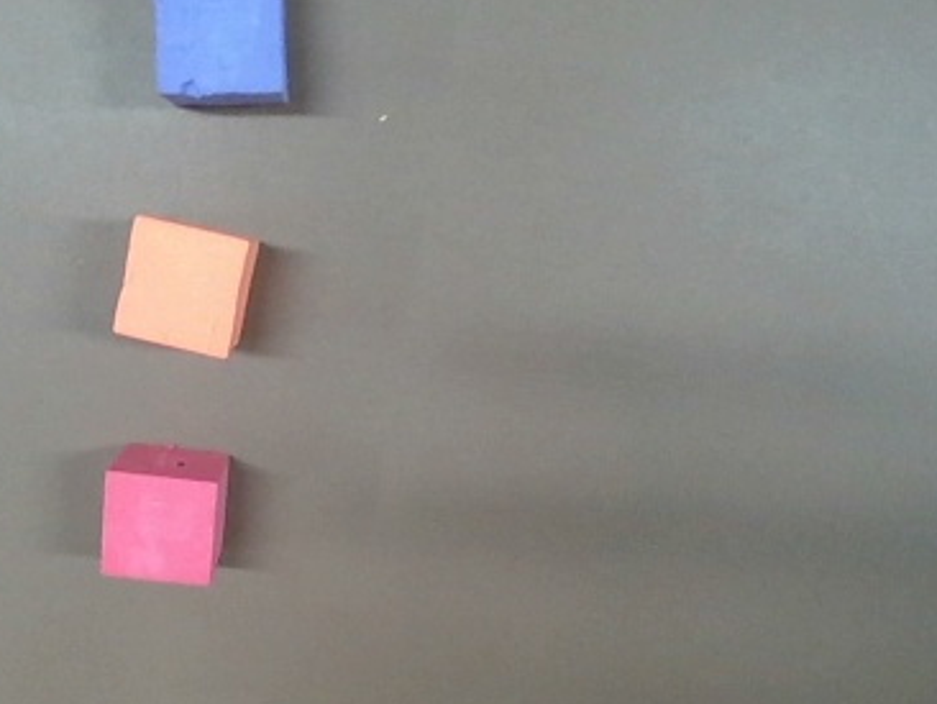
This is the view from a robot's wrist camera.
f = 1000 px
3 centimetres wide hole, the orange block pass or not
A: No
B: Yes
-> A
